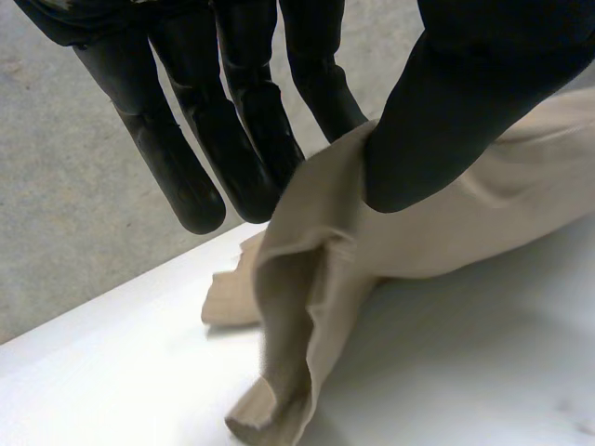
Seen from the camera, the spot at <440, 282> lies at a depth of 37 centimeters.
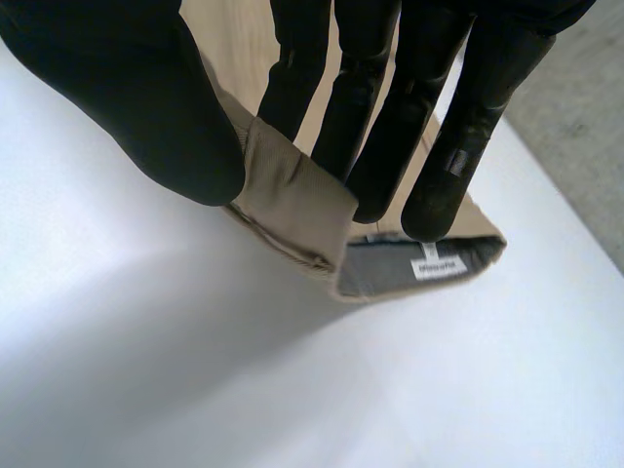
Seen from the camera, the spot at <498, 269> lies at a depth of 43 centimeters.
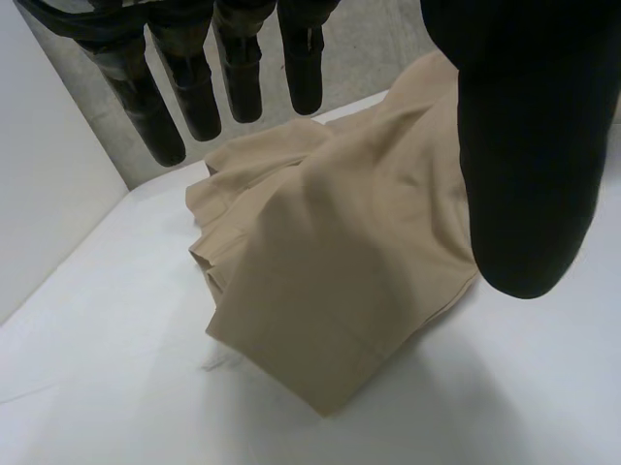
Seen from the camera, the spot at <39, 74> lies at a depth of 58 centimeters.
